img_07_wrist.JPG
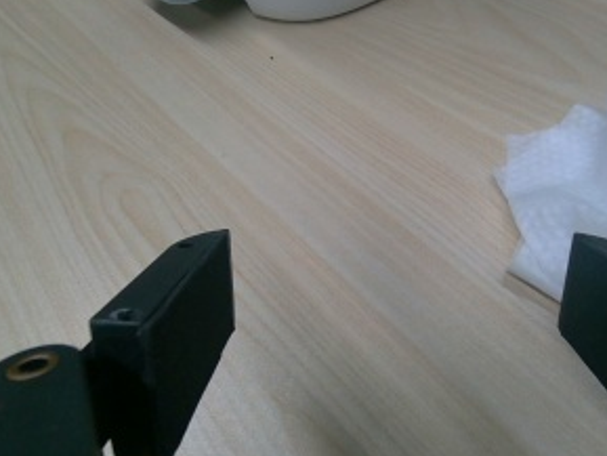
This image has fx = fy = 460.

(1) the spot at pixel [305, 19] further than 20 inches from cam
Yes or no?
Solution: No.
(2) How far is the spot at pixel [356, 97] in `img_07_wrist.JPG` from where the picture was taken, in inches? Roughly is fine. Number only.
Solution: 8
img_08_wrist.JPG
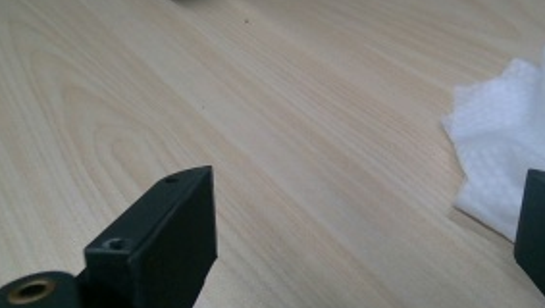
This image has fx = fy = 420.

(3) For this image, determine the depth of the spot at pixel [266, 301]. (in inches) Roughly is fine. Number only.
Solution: 5
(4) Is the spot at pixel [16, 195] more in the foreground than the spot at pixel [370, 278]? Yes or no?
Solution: No.
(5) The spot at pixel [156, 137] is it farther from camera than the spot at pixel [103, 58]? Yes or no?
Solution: No.
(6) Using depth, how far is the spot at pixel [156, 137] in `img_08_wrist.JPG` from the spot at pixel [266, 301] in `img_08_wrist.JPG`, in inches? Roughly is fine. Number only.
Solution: 4
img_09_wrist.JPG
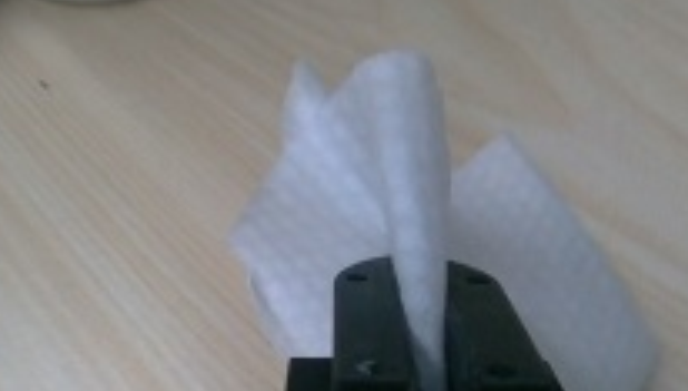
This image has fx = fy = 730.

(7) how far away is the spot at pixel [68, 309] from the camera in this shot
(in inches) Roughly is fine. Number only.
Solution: 6
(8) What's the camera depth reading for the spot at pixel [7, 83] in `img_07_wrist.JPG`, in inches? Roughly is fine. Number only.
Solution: 9
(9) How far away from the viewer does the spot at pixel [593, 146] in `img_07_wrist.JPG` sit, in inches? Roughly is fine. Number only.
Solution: 6
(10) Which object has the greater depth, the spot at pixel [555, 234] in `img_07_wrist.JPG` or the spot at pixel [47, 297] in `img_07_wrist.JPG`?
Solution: spot at pixel [47, 297] in `img_07_wrist.JPG`
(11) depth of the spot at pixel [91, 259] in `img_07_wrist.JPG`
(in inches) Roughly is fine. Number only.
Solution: 7
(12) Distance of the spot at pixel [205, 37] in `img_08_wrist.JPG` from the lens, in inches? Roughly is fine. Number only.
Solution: 9
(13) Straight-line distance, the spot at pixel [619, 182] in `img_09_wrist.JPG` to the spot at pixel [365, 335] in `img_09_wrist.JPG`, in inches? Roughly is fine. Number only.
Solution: 4
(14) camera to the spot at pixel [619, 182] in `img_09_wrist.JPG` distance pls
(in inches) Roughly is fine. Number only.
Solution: 6
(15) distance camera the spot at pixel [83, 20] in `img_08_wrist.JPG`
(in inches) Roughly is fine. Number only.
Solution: 10
